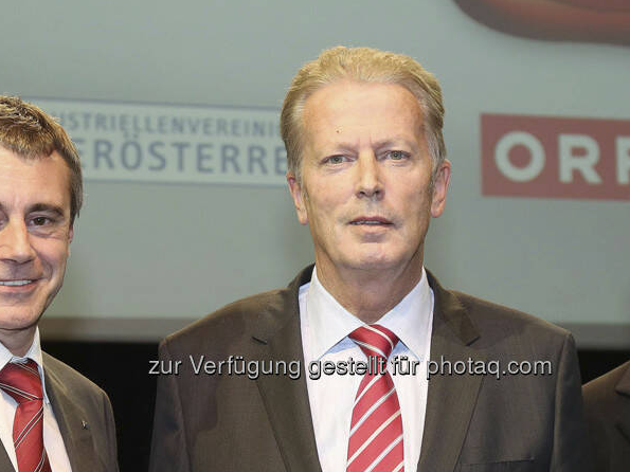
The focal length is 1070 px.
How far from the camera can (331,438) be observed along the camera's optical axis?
2.24 m

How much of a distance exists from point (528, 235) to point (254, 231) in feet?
3.27

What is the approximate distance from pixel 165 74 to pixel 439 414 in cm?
194

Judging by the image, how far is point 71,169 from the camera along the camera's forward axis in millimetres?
2387

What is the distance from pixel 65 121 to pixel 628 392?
6.87ft

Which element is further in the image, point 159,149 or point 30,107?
point 159,149

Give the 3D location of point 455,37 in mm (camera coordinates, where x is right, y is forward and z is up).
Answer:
(514, 3920, 722)

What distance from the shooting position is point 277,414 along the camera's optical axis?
7.38ft

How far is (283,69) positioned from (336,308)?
161cm

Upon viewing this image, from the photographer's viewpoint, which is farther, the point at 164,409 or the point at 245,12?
the point at 245,12

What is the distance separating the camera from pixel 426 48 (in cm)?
389

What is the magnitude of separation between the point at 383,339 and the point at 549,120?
73.9 inches

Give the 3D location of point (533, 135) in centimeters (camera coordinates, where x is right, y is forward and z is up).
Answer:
(80, 393, 37)

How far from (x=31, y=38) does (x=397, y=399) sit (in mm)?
2068

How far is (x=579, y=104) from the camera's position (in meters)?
3.95

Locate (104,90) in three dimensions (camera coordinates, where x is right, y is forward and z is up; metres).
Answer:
(-0.71, 3.69, 0.49)

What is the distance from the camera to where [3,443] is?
2.14m

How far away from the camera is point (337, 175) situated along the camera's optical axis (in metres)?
2.31

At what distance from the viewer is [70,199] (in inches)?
93.7

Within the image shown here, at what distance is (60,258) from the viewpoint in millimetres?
2320
